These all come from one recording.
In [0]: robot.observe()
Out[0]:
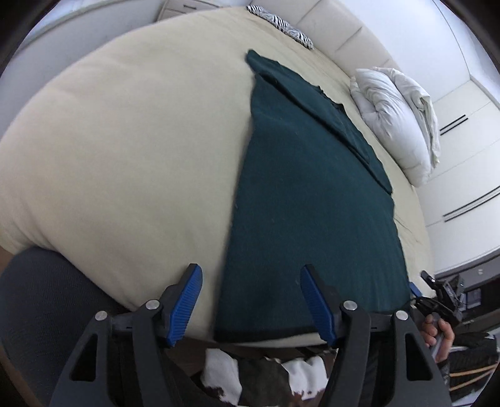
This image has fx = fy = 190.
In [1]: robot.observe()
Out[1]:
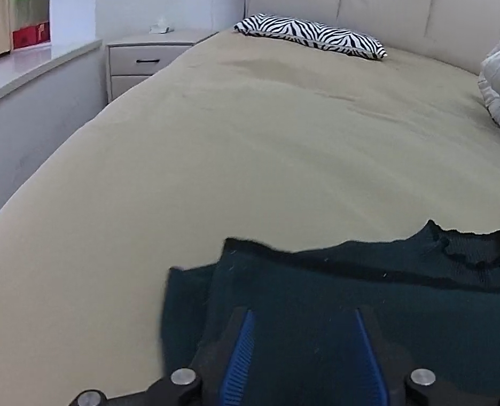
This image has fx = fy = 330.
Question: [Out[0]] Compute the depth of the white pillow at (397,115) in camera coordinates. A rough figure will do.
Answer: Around 56 centimetres.

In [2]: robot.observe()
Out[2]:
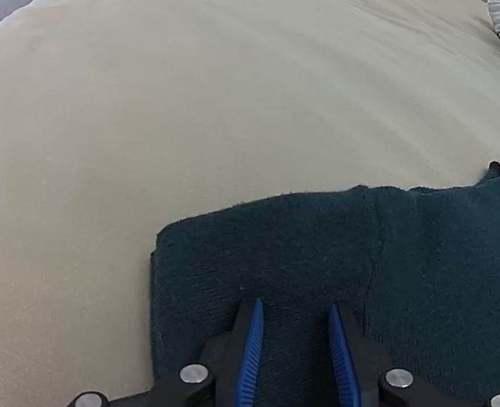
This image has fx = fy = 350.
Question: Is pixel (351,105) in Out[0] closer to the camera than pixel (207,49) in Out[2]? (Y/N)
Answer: N.

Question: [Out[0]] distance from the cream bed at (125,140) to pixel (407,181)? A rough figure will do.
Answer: Around 120 centimetres.

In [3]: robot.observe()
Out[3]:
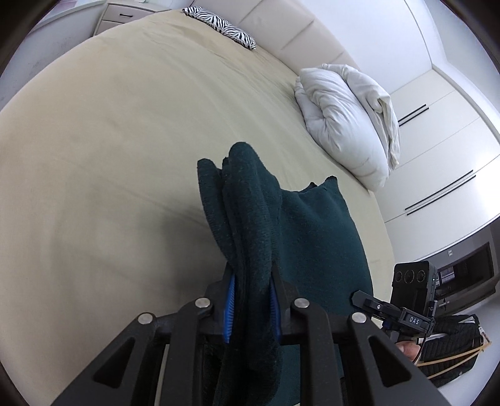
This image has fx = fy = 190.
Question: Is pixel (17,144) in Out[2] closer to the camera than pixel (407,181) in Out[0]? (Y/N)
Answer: Y.

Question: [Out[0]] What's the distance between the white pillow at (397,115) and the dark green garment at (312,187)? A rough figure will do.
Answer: Around 77 centimetres.

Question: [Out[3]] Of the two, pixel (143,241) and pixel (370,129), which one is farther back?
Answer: Pixel (370,129).

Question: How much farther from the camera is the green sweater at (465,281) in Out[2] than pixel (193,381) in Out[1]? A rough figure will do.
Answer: 7 centimetres.

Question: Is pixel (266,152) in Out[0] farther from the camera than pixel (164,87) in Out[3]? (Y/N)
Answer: N.

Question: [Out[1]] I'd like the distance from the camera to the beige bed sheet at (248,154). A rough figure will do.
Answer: Around 38 centimetres.

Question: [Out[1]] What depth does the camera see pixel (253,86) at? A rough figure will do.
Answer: Around 60 centimetres.

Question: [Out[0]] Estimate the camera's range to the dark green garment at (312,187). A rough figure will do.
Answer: Around 21 centimetres.

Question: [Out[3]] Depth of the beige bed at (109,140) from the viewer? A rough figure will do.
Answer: Around 17 centimetres.

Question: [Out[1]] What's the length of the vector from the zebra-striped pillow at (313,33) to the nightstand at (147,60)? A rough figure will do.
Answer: Around 79 centimetres.

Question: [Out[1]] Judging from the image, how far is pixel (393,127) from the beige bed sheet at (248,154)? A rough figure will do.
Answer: Around 29 centimetres.

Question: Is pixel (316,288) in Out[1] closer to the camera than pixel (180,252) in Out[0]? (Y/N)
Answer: N.

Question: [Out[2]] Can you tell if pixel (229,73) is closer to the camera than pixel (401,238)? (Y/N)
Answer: N.

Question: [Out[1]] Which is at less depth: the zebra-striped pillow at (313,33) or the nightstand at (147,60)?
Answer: The zebra-striped pillow.

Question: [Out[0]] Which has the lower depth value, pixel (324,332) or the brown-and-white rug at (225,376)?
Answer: Pixel (324,332).

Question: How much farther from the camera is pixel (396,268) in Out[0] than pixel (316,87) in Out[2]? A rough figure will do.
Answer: 6 centimetres.

